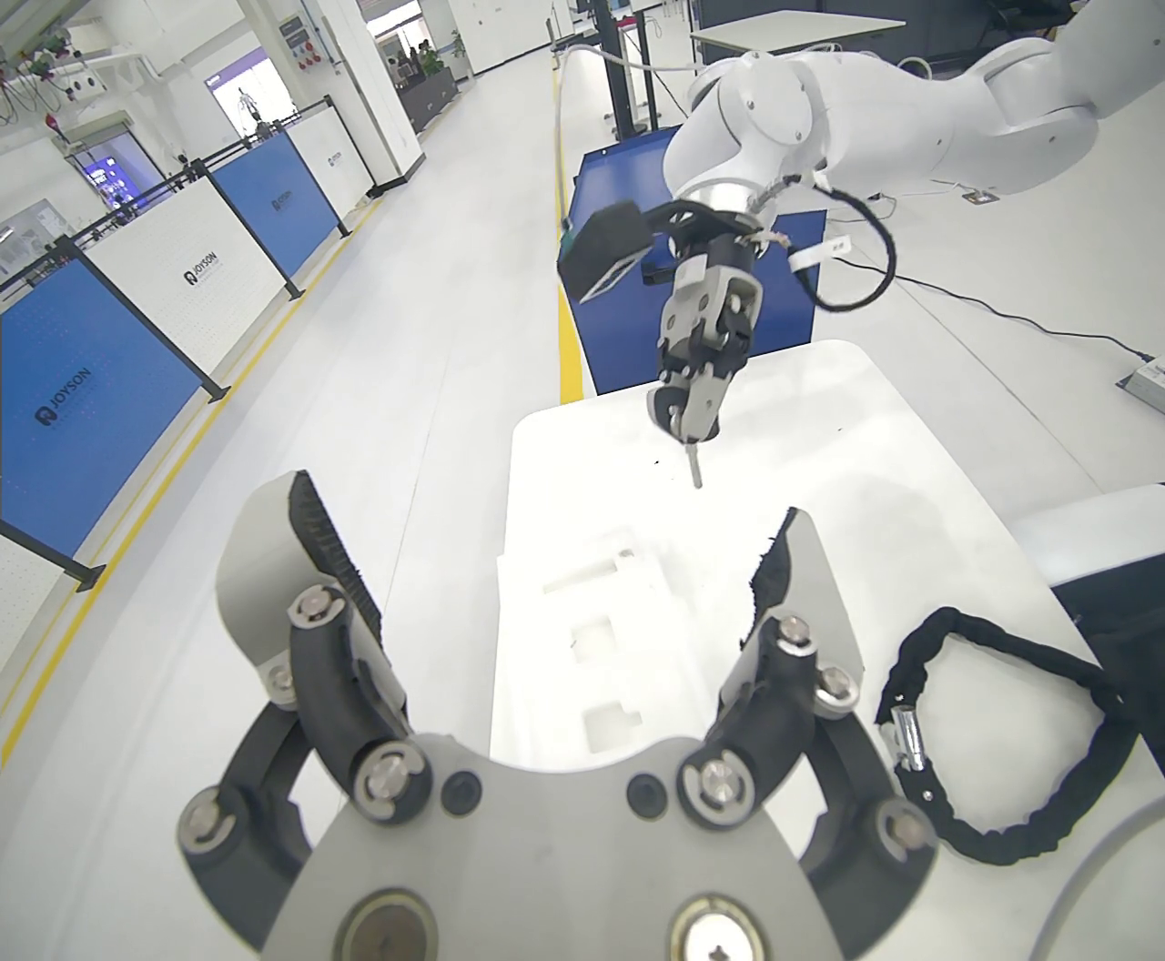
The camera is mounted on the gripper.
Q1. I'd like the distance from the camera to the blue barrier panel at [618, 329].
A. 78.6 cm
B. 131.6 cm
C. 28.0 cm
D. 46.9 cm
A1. A

